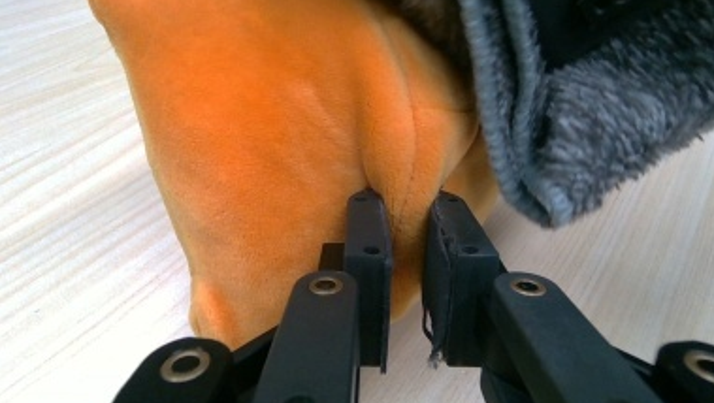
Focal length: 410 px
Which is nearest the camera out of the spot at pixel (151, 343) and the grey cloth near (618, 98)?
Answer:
The grey cloth near (618, 98).
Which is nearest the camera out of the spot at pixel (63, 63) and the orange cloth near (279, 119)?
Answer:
The orange cloth near (279, 119).
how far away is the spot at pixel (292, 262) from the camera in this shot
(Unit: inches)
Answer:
4.1 inches.
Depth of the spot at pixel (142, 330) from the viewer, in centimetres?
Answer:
15.0 centimetres.
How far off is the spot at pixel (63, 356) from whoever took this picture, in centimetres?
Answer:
14.3 centimetres.
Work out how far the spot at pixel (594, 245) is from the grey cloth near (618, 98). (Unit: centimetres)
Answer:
11.6 centimetres.
